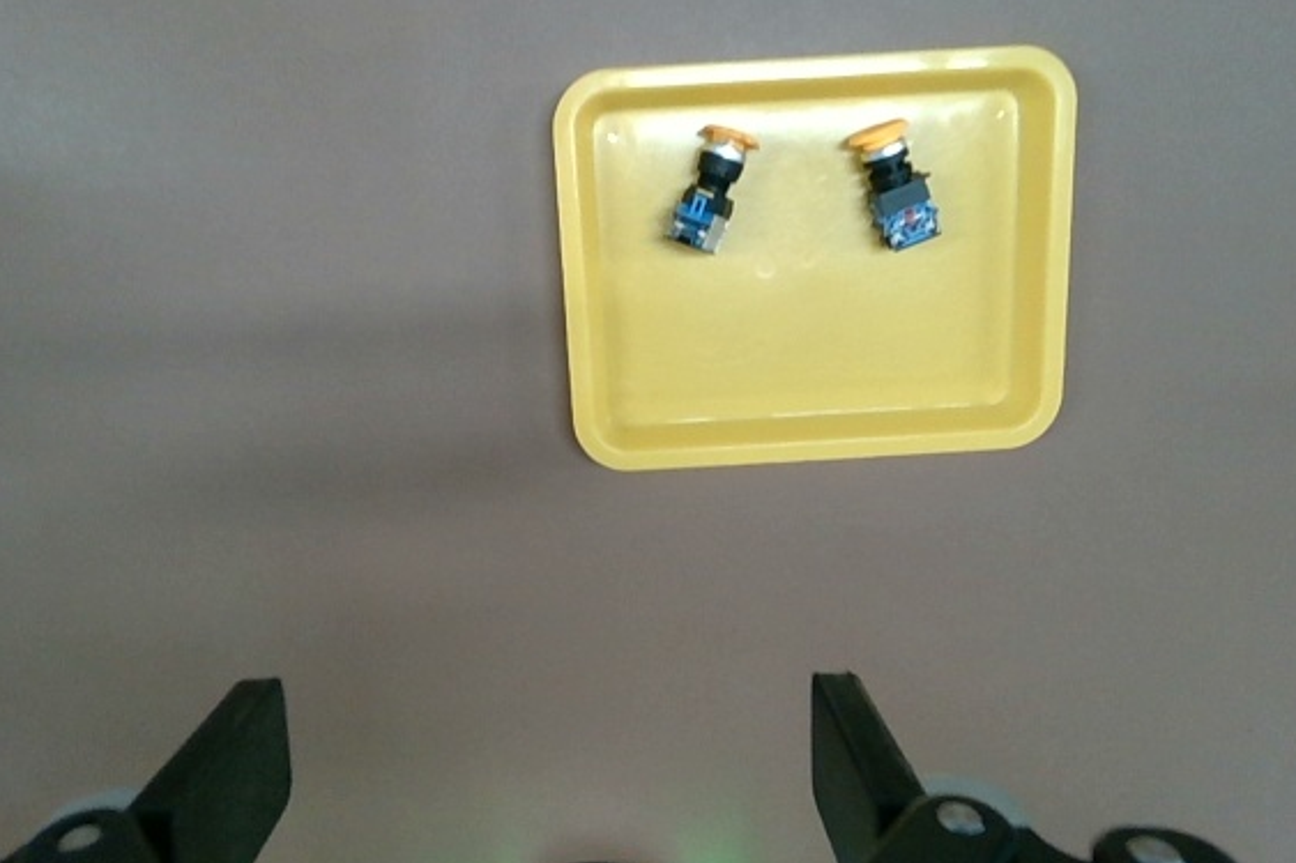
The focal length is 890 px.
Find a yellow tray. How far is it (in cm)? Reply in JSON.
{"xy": [811, 341], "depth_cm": 61.8}
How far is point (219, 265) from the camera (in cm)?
60.5
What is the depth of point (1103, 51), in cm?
57.5
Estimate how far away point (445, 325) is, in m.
0.614
